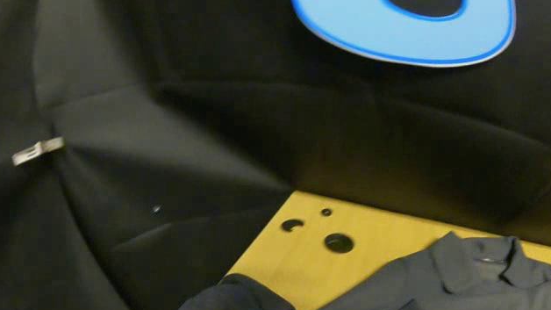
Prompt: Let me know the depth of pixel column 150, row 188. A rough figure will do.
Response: 22 inches

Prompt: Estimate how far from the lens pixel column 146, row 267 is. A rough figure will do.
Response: 22 inches

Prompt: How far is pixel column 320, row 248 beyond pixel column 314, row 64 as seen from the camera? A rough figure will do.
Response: 3 inches

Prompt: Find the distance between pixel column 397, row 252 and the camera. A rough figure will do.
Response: 17 inches

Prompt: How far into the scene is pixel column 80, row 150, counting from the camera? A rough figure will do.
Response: 18 inches

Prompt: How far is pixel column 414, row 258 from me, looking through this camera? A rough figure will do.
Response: 15 inches

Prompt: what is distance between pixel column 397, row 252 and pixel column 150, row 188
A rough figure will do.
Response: 20 inches

